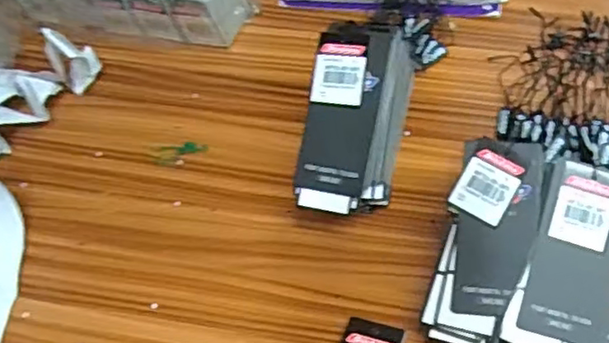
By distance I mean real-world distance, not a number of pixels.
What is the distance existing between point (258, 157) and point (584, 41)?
0.929 ft

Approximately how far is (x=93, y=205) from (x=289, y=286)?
0.571ft

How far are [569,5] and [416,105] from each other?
0.173 metres

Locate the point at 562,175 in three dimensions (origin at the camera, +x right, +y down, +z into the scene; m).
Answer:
(0.160, 0.002, 0.371)

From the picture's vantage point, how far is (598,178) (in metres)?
0.365

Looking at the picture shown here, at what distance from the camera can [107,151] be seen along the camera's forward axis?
55.2 cm

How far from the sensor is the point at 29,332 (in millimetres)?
473

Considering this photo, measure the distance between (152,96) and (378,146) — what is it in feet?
0.752

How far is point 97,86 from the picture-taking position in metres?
0.598

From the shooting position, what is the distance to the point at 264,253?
464 millimetres

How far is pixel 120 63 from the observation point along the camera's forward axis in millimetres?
605

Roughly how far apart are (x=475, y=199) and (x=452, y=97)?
0.136 metres

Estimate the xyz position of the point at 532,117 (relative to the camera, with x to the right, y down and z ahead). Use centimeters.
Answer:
(17.1, -4.1, 45.5)

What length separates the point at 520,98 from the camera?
18.95 inches

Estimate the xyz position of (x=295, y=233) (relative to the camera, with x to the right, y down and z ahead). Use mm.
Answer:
(-3, 45, 467)

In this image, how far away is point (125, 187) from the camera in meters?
0.530

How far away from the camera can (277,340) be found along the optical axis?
419 millimetres

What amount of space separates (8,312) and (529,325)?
0.355 meters
